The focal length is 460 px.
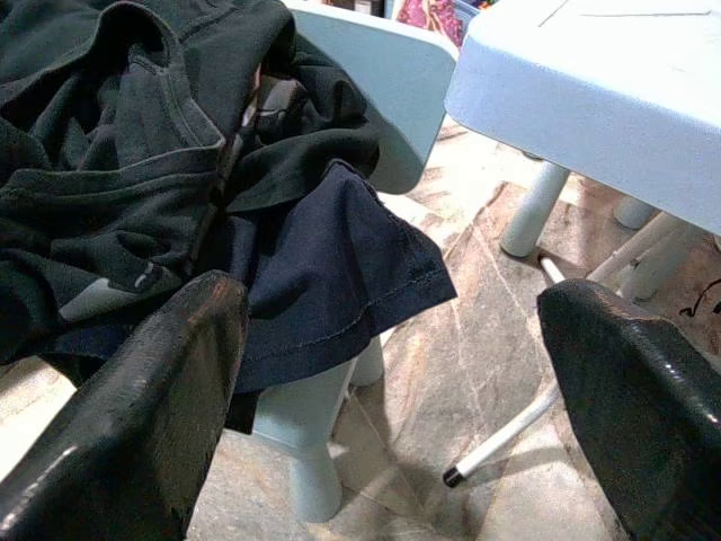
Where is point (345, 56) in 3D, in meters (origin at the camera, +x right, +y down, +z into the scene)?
(-0.013, -0.200, 0.443)

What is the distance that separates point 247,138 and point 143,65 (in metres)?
0.079

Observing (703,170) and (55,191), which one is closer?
(703,170)

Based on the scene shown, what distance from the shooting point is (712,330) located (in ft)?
3.060

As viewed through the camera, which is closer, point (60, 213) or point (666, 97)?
point (666, 97)

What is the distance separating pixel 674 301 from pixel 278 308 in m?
1.018

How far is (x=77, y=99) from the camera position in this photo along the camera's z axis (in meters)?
0.286

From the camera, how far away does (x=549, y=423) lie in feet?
2.671

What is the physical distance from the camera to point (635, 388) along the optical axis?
0.226ft

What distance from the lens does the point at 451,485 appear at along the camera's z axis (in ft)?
2.454

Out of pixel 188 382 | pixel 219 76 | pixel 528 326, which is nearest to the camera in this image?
pixel 188 382

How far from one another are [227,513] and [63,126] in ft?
2.095

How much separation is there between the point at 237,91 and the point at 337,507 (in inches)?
25.71

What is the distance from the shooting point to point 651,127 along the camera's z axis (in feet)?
0.570

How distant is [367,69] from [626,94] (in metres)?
0.312

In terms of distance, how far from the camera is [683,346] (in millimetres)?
67

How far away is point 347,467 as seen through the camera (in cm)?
76.7

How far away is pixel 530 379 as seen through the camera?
86.1 cm

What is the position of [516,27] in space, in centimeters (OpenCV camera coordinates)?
(6.8, -10.1, 19.6)

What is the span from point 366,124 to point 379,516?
24.55 inches

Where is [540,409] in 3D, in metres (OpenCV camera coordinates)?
(0.293, 0.235, 0.735)

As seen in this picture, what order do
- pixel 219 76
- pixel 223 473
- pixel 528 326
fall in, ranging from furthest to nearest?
pixel 528 326, pixel 223 473, pixel 219 76

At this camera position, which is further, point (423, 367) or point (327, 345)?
point (423, 367)
